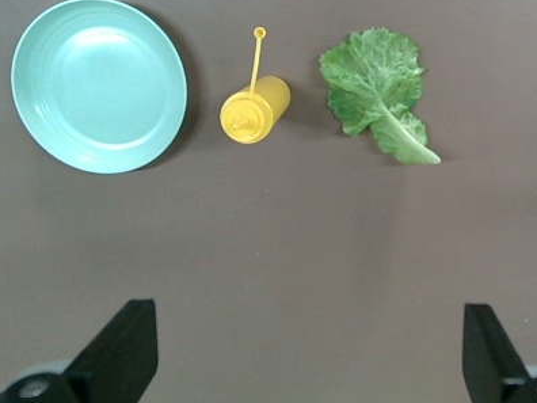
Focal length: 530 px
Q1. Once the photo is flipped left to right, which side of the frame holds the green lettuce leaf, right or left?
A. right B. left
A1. B

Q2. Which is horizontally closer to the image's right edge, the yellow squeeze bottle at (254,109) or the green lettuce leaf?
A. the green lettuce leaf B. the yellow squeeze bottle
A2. A

